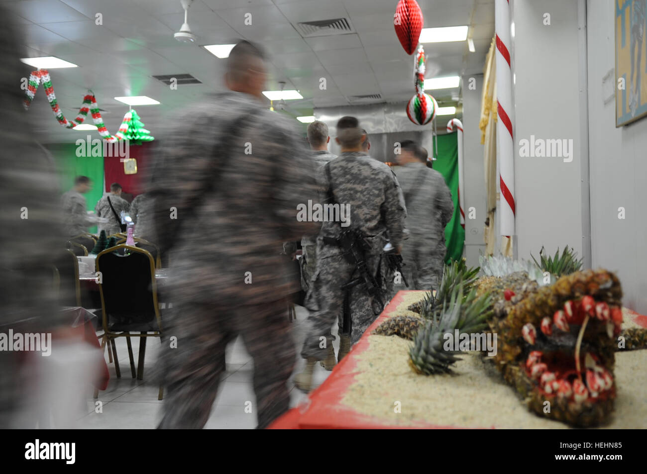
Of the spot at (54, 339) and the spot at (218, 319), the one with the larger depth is the spot at (218, 319).
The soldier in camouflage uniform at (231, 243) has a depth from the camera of 2.78 m.
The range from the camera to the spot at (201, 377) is 2.80 m.
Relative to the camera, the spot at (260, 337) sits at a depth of 2.83 m.
